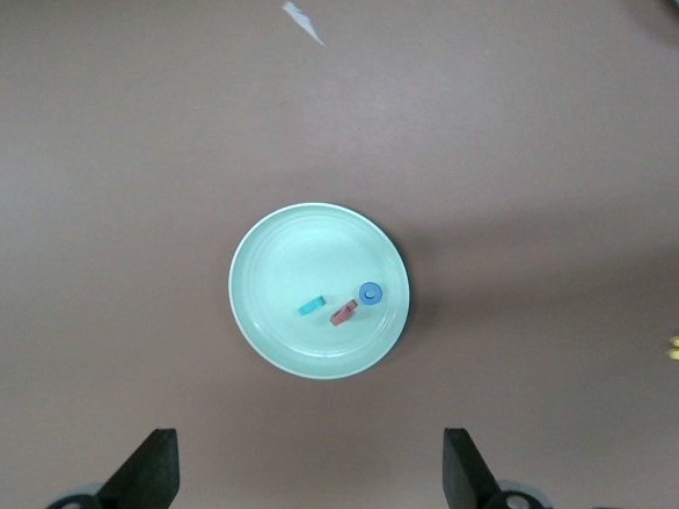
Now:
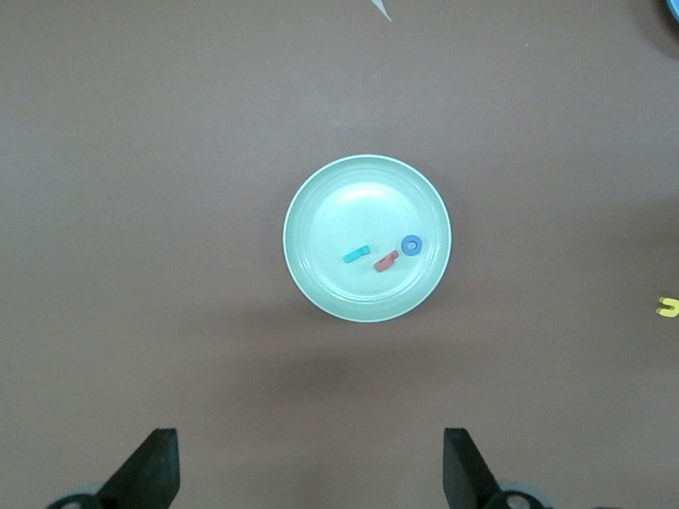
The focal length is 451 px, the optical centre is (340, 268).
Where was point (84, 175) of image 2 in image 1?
[33, 240]
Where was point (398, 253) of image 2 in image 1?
[356, 302]
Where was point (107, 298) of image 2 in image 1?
[73, 358]
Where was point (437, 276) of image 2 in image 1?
[399, 327]
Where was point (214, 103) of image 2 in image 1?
[147, 157]
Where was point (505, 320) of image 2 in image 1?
[485, 368]
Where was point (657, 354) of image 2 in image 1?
[672, 400]
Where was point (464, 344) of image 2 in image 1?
[439, 395]
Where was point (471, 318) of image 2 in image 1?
[445, 367]
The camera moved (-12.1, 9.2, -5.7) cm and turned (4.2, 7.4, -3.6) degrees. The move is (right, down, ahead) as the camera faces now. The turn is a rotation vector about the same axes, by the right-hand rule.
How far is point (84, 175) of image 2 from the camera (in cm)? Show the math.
Same point in image 1: (33, 240)
Lens distortion: small
With the camera's turn undone = (33, 240) rotated by (-4.2, -7.4, 3.6) degrees = (-58, 249)
Parallax in x = -58 − 84 = -142 px
Pixels from centre = -58 − 340 = -398 px
Depth = (focal length × move right − pixels from centre × move ahead) ÷ parallax = (451 × (-12.1) − (-398) × (-5.7)) ÷ (-142) = (-5457.1 − 2268.6) ÷ (-142) = -7725.7 ÷ (-142) = 54.4 cm
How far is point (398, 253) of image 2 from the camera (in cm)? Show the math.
Same point in image 1: (356, 302)
Lens distortion: small
With the camera's turn undone = (356, 302) rotated by (-4.2, -7.4, 3.6) degrees = (294, 335)
Parallax in x = 294 − 398 = -104 px
Pixels from centre = 294 − 340 = -46 px
Depth = (focal length × move right − pixels from centre × move ahead) ÷ parallax = (451 × (-12.1) − (-46) × (-5.7)) ÷ (-104) = (-5457.1 − 262.2) ÷ (-104) = -5719.3 ÷ (-104) = 55.0 cm
